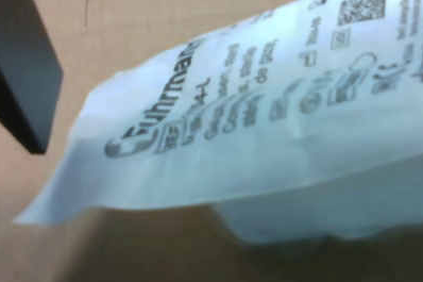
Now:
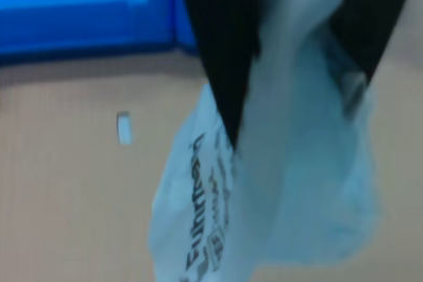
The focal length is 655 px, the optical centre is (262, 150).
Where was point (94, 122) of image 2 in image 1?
out of view
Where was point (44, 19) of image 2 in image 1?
out of view
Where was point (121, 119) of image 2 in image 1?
out of view
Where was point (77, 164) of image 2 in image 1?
out of view
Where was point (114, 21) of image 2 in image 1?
out of view
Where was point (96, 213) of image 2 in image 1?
out of view
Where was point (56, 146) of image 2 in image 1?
out of view
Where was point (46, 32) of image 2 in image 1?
out of view
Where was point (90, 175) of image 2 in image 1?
out of view
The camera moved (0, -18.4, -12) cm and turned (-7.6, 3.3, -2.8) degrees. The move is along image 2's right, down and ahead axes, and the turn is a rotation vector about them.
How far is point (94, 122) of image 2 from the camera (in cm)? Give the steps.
In image 1: out of view, so can't triangulate
Estimated depth ~ 42.1 cm
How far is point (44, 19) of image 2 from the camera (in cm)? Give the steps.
In image 1: out of view, so can't triangulate
Estimated depth ~ 41.7 cm
